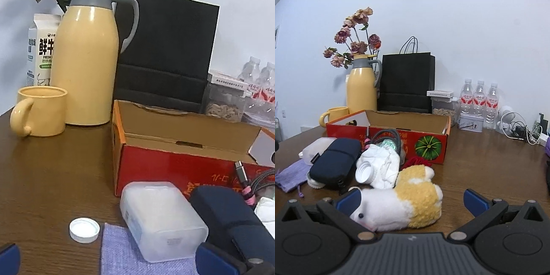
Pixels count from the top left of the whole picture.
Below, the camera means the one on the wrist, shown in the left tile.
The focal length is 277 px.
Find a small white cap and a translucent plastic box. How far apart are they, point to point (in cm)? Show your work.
Small white cap: at (84, 229), depth: about 27.2 cm
Translucent plastic box: at (162, 222), depth: about 24.6 cm
Offset in the image plane: about 7.4 cm
Depth offset = 27.2 - 24.6 = 2.6 cm
Distance = sqrt(offset in the image plane^2 + depth offset^2) = sqrt(7.4^2 + 2.6^2) = 7.8 cm
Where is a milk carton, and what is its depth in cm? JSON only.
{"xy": [40, 48], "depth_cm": 56.9}
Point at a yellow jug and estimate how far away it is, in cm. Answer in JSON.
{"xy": [88, 55], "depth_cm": 50.1}
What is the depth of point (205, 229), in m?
0.244
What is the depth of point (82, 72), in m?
0.515
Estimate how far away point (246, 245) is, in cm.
22.0
